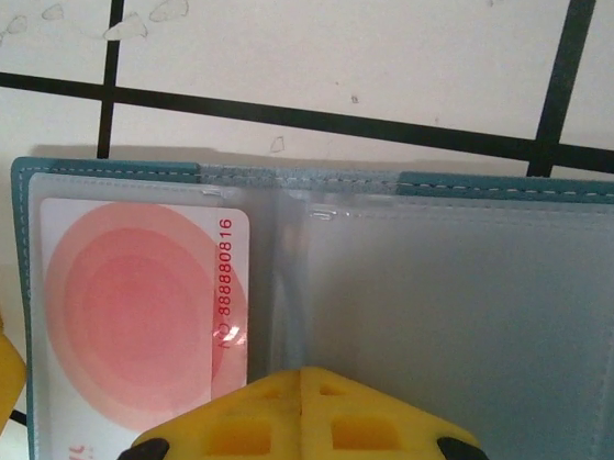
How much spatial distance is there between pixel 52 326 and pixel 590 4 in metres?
0.128

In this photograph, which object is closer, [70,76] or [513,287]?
[513,287]

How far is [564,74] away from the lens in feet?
0.257

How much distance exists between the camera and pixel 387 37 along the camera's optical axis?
8.7 centimetres

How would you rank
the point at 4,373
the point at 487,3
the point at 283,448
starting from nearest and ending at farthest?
the point at 283,448, the point at 487,3, the point at 4,373

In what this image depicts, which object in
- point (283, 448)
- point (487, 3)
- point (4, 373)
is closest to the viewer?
point (283, 448)

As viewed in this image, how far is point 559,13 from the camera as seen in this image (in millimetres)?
78

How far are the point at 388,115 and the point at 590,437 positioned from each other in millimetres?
70

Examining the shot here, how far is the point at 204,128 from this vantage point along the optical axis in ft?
0.329

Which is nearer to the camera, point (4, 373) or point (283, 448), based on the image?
point (283, 448)

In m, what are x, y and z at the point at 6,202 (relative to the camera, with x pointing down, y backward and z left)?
(-0.008, -0.122, 0.088)

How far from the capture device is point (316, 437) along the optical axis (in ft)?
0.208

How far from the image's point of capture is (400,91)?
87 mm

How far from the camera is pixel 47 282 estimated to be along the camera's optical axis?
99 mm

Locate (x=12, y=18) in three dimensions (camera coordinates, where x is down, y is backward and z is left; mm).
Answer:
(-58, -115, 80)

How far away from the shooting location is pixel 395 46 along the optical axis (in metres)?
0.086

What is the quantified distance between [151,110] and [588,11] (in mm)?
91

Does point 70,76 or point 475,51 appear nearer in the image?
point 475,51

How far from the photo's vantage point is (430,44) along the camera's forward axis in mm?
84

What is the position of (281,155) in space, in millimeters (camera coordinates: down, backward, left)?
(-16, -95, 6)

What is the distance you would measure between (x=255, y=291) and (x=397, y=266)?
29 mm

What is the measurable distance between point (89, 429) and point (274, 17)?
105mm
